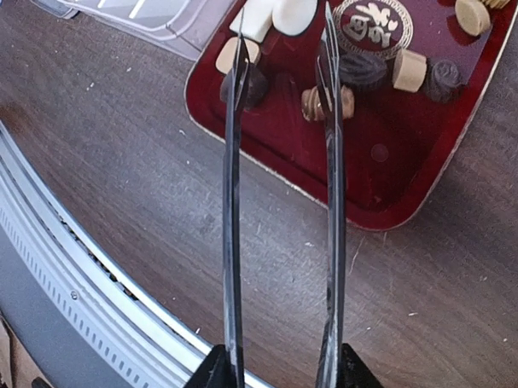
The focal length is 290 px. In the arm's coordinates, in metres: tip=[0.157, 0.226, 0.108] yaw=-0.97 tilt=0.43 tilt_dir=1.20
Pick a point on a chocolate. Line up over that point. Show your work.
Chocolate: pixel (445, 78)
Where the gripper would land: (318, 274)
Gap right in the picture ≈ 0.081 m
Gap up in the picture ≈ 0.122 m
Picture right, in the arm's axes = (cos(yaw), sin(yaw)) = (cos(-0.97), sin(-0.97)) = (0.565, -0.825)
Picture up, in the arm's axes = (-sin(yaw), cos(yaw)) = (0.825, 0.565)
Move = gap right × picture right + gap up × picture up = 0.081 × (0.565, -0.825) + 0.122 × (0.825, 0.565) = (0.146, 0.002) m
Goal = tip + move = (0.157, 0.226) + (0.146, 0.002) = (0.303, 0.228) m
Length of the move = √(0.146² + 0.002²) = 0.146 m
Lined up already (within 0.02 m)? 0.146 ≥ 0.02, so no
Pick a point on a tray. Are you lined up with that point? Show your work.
Tray: pixel (403, 136)
Where the gripper would land: (318, 274)
Gap right in the picture ≈ 0.055 m
Gap up in the picture ≈ 0.089 m
Picture right, in the arm's axes = (cos(yaw), sin(yaw)) = (cos(-0.97), sin(-0.97)) = (0.565, -0.825)
Picture up, in the arm's axes = (-sin(yaw), cos(yaw)) = (0.825, 0.565)
Move = gap right × picture right + gap up × picture up = 0.055 × (0.565, -0.825) + 0.089 × (0.825, 0.565) = (0.104, 0.005) m
Goal = tip + move = (0.157, 0.226) + (0.104, 0.005) = (0.261, 0.231) m
Length of the move = √(0.104² + 0.005²) = 0.104 m
Lined up (within 0.02 m)? 0.104 ≥ 0.02, so no
